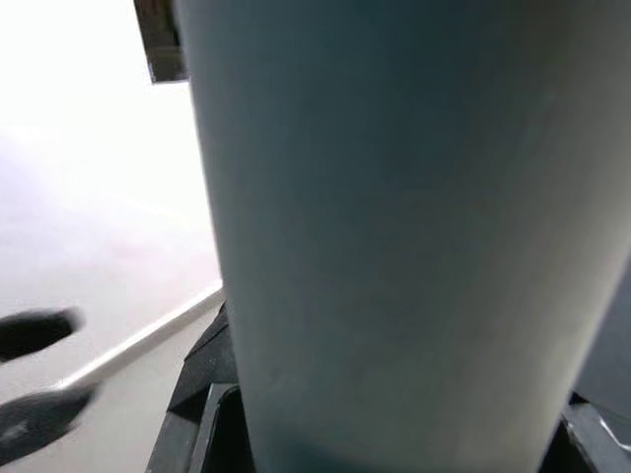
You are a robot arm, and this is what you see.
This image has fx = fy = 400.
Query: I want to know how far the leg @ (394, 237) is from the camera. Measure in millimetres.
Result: 47 millimetres
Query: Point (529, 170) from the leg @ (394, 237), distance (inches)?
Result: 0.7 inches
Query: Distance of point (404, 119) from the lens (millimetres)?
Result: 43 millimetres
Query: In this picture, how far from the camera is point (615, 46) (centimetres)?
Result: 4.2 centimetres
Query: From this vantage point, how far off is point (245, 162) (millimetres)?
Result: 49 millimetres
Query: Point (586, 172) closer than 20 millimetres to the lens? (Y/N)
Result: N
